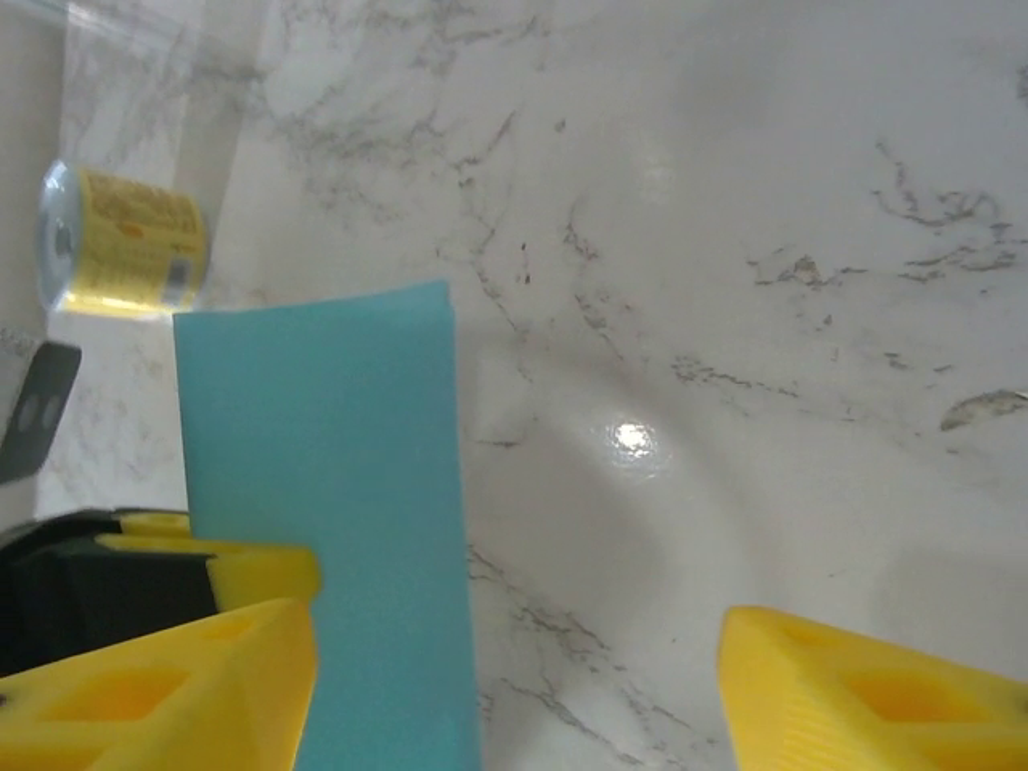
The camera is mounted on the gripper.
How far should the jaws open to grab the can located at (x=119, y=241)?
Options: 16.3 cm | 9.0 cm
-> 9.0 cm
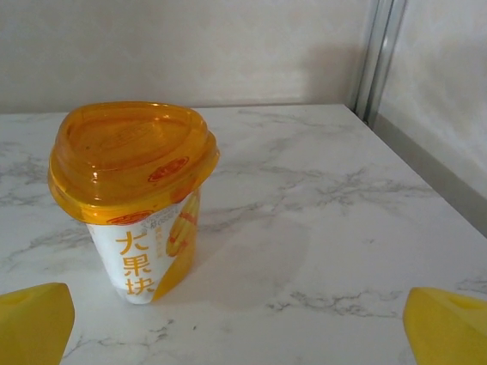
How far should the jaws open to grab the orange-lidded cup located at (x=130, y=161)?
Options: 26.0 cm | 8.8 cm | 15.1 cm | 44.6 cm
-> 8.8 cm
